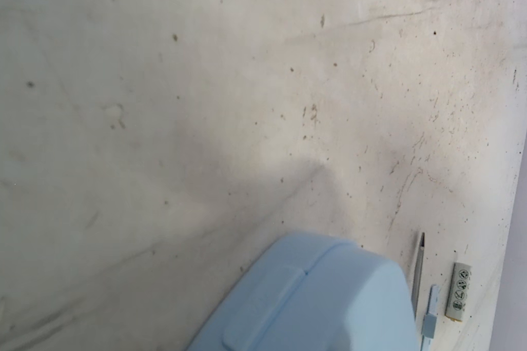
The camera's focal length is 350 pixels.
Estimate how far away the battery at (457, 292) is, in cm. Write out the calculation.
Physical size ≈ 4.8 cm
Edge pixels: (453, 319), (463, 264)
Size in the image = √((463 - 453)² + (319 - 264)²) = 56 px
Depth = focal length · physical size / size in the image = 350 · 4.8 / 56 = 30.0 cm
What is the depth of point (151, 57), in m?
0.085
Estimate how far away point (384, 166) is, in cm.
18.7
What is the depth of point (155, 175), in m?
0.090
